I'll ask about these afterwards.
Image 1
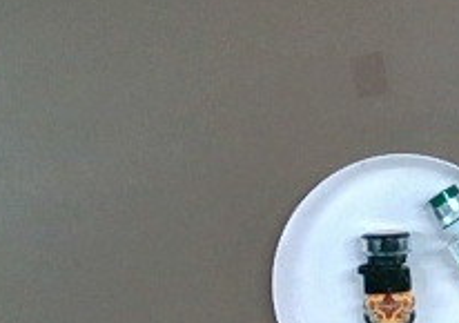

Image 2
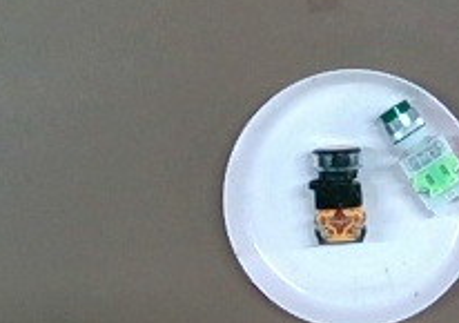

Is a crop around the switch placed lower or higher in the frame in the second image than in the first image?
higher

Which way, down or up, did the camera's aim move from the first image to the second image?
down

